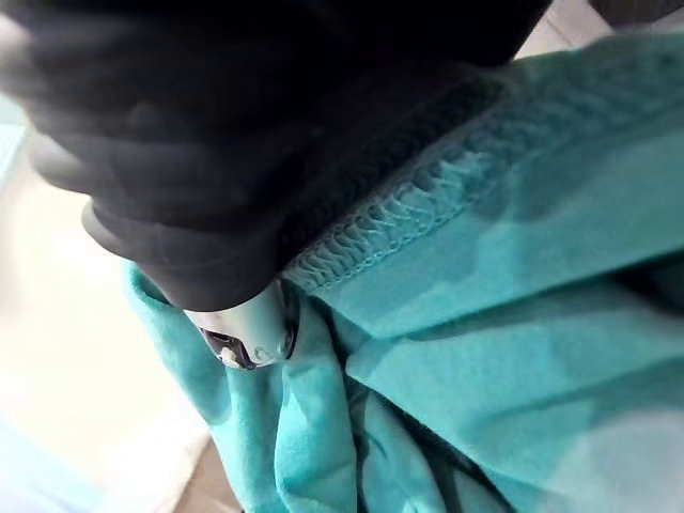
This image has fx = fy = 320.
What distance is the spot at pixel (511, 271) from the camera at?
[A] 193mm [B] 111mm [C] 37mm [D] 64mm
[D]
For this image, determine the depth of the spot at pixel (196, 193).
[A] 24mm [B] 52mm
[B]
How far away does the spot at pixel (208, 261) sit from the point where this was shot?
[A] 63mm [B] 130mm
[A]
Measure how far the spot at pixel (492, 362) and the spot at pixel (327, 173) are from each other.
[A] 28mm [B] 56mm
[B]
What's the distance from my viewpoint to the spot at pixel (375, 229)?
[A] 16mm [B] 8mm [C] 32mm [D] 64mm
[D]
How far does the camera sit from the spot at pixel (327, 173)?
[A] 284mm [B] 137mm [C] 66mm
[C]
